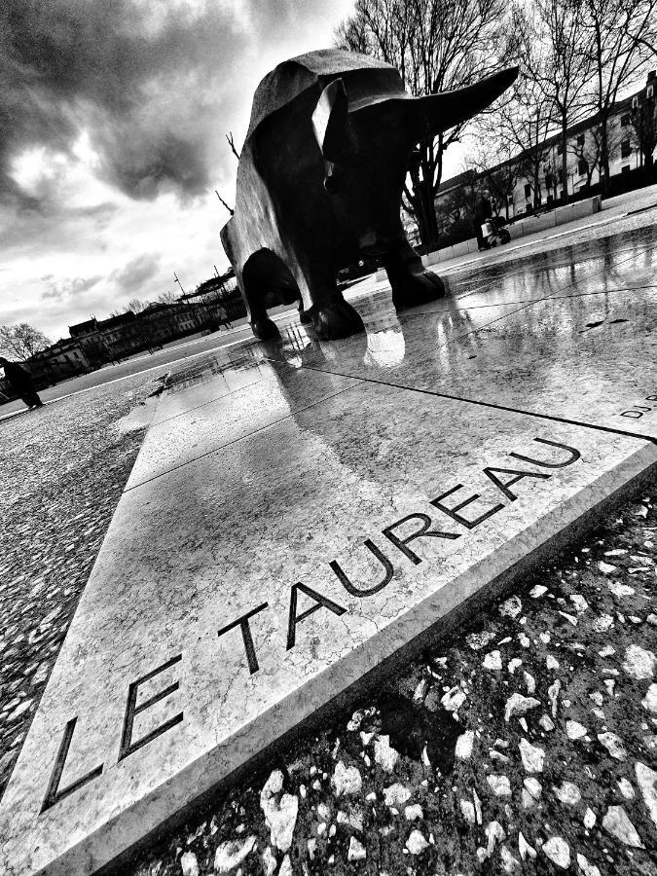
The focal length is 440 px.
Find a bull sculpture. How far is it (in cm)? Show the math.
Pixel: (332, 183)
Edges: (265, 338), (384, 63)
Size in the image = sqrt((384 - 265)^2 + (338 - 63)^2) = 300 px
True size ≈ 200.0 cm
Depth = focal length * true size / size in the image = 440 * 200.0 / 300 = 293.3 cm
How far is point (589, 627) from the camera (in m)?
0.951
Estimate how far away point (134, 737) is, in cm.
96.1
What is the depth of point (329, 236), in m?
3.180
